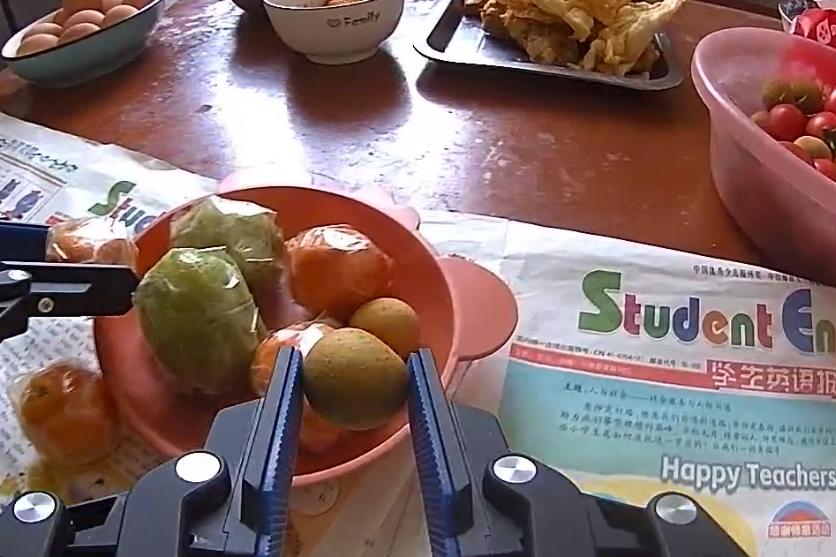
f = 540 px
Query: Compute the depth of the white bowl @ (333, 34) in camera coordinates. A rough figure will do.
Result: 38 cm.
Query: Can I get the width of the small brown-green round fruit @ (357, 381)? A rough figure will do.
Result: 2 cm.
